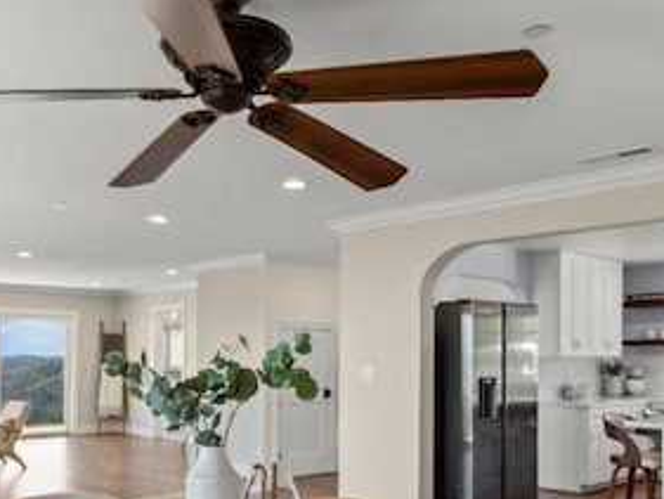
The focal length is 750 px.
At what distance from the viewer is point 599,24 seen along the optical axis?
2.44 m

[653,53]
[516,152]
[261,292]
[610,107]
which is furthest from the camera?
[261,292]

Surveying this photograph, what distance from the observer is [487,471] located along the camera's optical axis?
18.3 feet

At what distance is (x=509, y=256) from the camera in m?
7.45

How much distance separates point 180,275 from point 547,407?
4680 mm

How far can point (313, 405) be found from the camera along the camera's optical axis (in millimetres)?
8239

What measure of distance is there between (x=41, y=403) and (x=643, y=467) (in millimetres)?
8856

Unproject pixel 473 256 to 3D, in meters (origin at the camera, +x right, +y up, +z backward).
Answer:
(1.27, -0.10, -7.02)

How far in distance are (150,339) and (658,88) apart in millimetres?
9405

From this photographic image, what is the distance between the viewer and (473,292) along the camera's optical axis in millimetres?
7413

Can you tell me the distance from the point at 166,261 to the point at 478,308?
3.71 m

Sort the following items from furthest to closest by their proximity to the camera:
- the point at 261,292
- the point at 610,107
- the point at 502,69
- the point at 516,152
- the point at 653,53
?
the point at 261,292, the point at 516,152, the point at 610,107, the point at 653,53, the point at 502,69

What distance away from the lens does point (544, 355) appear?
292 inches

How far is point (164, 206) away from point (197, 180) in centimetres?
85

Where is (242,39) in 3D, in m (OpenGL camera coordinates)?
(-0.24, 0.54, -2.03)

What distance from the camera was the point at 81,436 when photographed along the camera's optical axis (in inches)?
429

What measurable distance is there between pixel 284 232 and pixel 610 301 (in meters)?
3.81

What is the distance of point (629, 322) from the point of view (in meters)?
8.68

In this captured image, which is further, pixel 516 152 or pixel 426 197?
pixel 426 197

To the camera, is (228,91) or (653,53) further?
(653,53)

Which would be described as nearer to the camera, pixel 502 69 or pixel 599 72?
pixel 502 69

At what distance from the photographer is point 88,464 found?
8251 millimetres

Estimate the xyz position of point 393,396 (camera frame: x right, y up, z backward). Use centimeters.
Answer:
(42, -104, -522)
